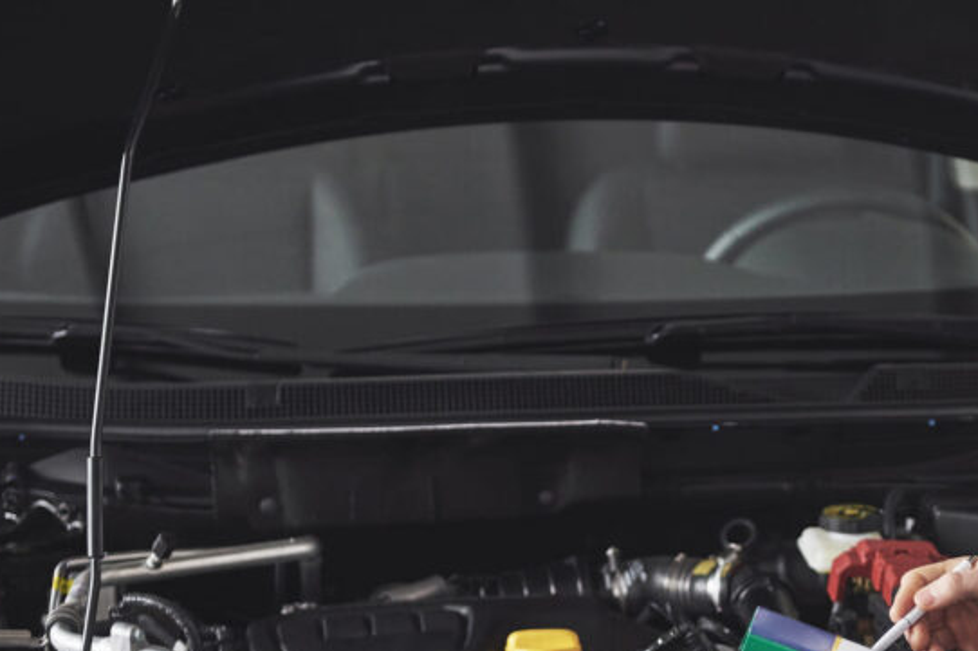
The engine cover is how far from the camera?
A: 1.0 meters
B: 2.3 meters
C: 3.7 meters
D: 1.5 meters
B: 2.3 meters
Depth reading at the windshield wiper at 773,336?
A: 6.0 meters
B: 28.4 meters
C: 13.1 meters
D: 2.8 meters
D: 2.8 meters
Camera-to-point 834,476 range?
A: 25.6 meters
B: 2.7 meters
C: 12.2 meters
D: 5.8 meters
B: 2.7 meters
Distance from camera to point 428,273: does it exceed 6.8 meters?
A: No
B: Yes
A: No
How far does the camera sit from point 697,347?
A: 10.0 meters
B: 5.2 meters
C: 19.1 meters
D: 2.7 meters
D: 2.7 meters
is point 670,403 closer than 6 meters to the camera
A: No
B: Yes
B: Yes
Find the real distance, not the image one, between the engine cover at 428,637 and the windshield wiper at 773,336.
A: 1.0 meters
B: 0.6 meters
B: 0.6 meters
